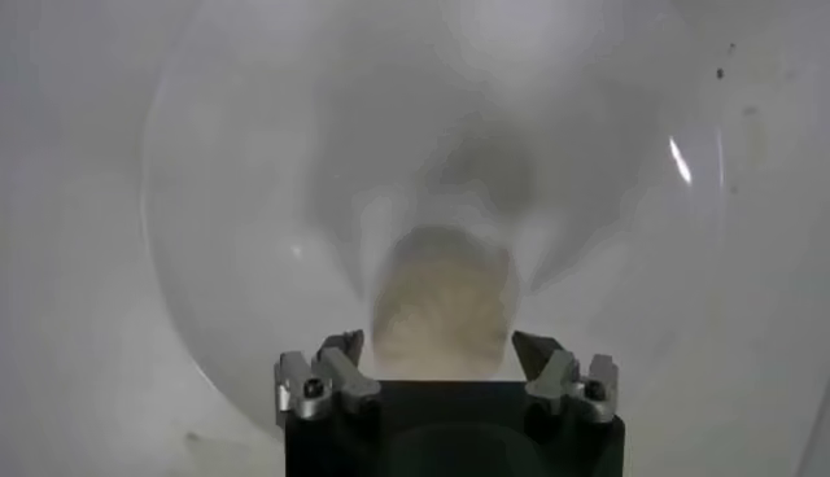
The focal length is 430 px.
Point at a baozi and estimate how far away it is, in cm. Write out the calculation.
Location: (442, 305)
Edges: (374, 302), (515, 302)
Span in the image = 515 - 374 = 141 px
True span ≈ 8.6 cm
Depth = focal length · true span / span in the image = 430 · 8.6 / 141 = 26.2 cm
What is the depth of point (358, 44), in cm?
22.6
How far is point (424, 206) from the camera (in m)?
0.248
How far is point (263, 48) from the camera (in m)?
0.216
